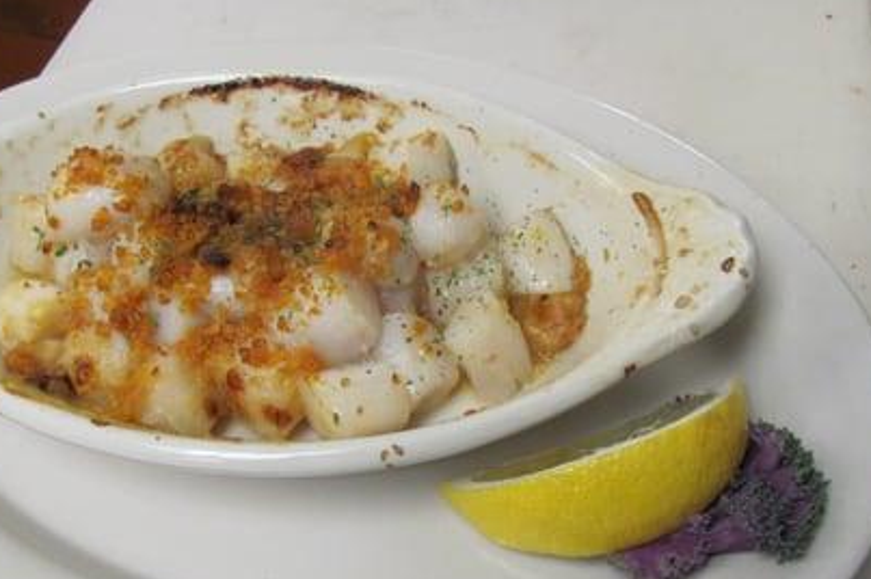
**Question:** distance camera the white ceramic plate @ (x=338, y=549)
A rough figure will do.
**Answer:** 0.40 metres.

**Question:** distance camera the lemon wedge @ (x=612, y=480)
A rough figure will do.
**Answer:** 0.36 metres.

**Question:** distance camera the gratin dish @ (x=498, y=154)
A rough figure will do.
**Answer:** 0.45 metres.

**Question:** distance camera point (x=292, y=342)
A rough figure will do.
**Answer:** 0.41 metres.

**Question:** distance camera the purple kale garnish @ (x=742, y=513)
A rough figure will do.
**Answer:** 0.37 metres.

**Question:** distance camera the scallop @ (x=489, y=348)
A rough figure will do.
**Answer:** 0.41 metres.

